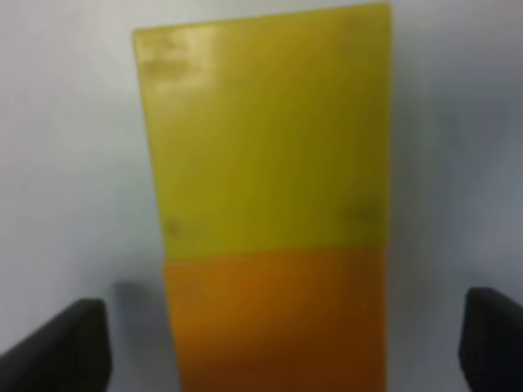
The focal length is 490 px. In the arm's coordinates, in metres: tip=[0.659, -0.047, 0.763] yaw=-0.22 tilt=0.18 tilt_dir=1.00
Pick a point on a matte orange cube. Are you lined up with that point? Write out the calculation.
Matte orange cube: at (274, 319)
Where the gripper would land: (278, 325)
Gap right in the image ~ -0.002 m
Gap up in the image ~ 0.009 m
Image right, in the arm's axes = (cos(yaw), sin(yaw)) = (cos(-0.22), sin(-0.22)) = (0.976, -0.218)
Image up, in the arm's axes = (-sin(yaw), cos(yaw)) = (0.218, 0.976)
Move = gap right * image right + gap up * image up = -0.002 * (0.976, -0.218) + 0.009 * (0.218, 0.976) = (0.000, 0.009) m
Goal = tip + move = (0.659, -0.047) + (0.000, 0.009) = (0.659, -0.038) m
Length of the move = sqrt(0.000**2 + 0.009**2) = 0.009 m
Lined up (within 0.02 m)? 0.009 < 0.02, so yes
